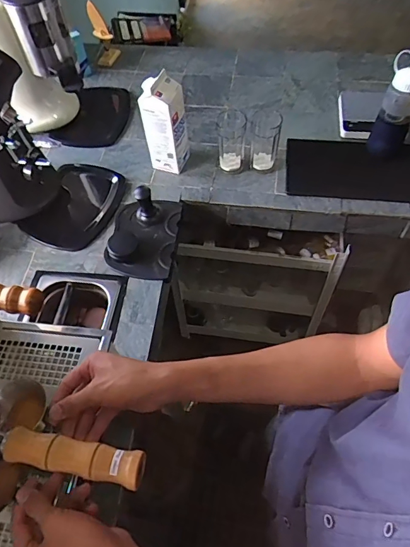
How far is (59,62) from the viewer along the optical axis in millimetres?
925

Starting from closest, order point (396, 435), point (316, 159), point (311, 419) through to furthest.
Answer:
point (396, 435) < point (311, 419) < point (316, 159)

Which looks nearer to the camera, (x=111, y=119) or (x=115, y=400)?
(x=115, y=400)

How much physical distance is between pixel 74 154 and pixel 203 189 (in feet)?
1.162

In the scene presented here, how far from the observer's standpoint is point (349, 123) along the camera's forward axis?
1023mm

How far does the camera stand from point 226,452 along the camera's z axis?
1394 mm

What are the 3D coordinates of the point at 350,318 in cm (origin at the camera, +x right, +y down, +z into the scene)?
(60.8, 18.8, 175.8)

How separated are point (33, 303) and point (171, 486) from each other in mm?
1146

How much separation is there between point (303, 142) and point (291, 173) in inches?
3.23

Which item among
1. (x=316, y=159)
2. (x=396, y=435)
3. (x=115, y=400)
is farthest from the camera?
(x=316, y=159)

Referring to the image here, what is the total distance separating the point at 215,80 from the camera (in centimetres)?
116.7

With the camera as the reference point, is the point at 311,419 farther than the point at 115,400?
Yes

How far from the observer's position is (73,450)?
0.417 metres

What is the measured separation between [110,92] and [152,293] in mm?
671

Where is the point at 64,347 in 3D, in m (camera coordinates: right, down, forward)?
(-0.209, 0.109, 0.613)

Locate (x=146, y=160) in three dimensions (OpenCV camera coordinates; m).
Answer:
(-0.145, -0.281, 1.014)

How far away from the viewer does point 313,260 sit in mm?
1119

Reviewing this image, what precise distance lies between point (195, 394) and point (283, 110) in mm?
827

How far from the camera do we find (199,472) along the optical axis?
137.2cm

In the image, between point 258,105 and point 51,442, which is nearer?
point 51,442

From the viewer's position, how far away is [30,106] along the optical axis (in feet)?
3.415

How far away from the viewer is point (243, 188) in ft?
3.180

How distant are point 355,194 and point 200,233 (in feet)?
1.301
